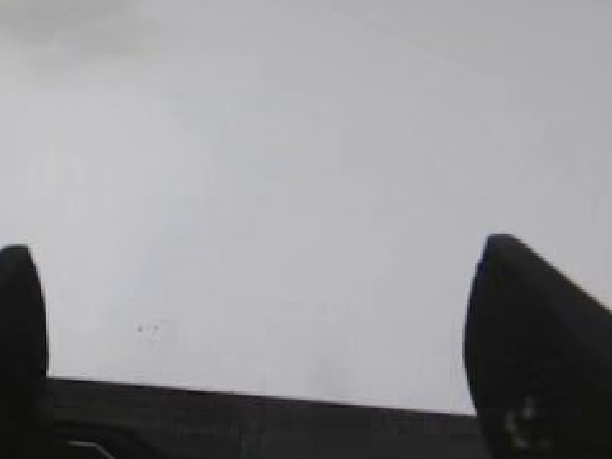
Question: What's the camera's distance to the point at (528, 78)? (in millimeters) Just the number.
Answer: 344

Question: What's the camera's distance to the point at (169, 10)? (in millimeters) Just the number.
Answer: 348

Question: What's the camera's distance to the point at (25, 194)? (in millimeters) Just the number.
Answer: 333

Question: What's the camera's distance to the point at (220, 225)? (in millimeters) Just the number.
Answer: 331

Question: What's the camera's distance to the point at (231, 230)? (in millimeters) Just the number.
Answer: 331

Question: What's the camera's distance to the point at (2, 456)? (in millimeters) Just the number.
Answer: 105

